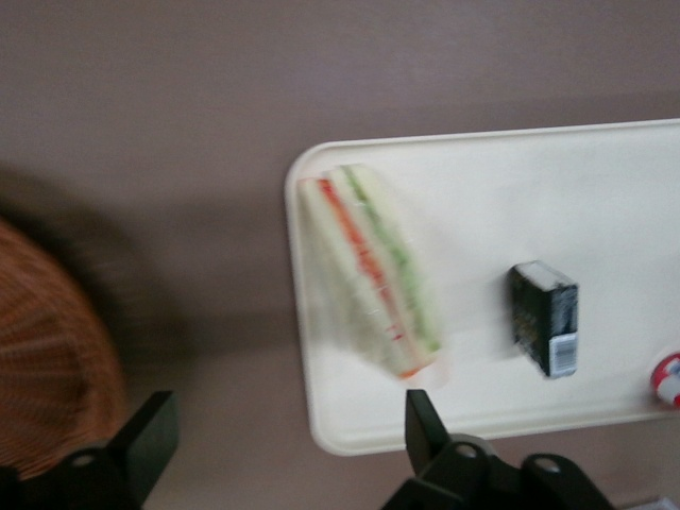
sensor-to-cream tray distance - 314 mm.
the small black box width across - 54 mm.
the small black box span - 84 mm.
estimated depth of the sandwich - 252 mm.
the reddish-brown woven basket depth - 304 mm.
